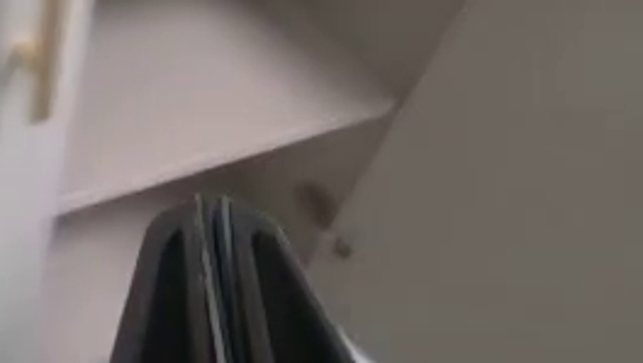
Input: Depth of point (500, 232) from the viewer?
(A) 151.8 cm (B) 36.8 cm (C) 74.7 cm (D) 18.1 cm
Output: (C) 74.7 cm
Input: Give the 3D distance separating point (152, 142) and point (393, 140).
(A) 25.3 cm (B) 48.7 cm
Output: (A) 25.3 cm
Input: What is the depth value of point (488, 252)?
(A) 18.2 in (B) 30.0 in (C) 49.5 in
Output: (B) 30.0 in
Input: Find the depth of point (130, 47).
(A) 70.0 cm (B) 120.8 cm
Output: (A) 70.0 cm
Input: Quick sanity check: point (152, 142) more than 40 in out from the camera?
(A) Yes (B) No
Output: (B) No
